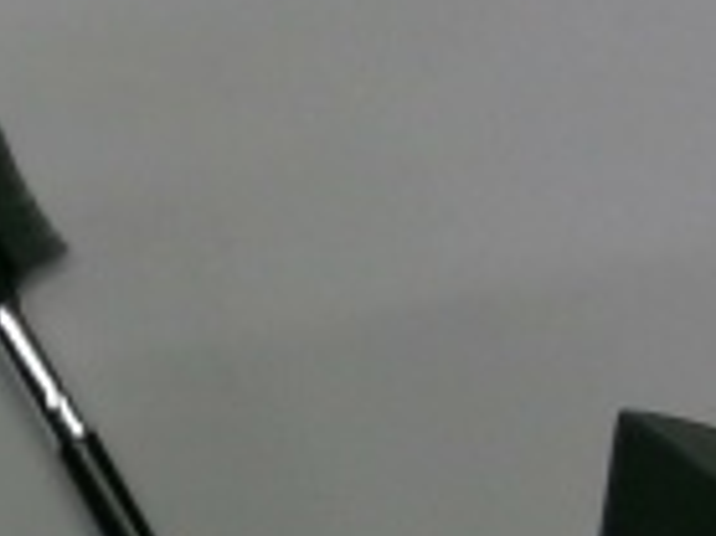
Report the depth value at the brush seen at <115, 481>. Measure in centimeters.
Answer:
It's roughly 14 centimeters from the lens.
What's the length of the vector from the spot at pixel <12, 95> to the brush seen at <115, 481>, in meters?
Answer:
That's roughly 0.06 meters.
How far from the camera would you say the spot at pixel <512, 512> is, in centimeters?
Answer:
15 centimeters, roughly.
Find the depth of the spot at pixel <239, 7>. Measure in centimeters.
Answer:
18 centimeters or so.
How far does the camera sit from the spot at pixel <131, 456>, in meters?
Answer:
I'd say 0.15 meters.
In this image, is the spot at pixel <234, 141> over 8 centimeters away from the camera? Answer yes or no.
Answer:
Yes.
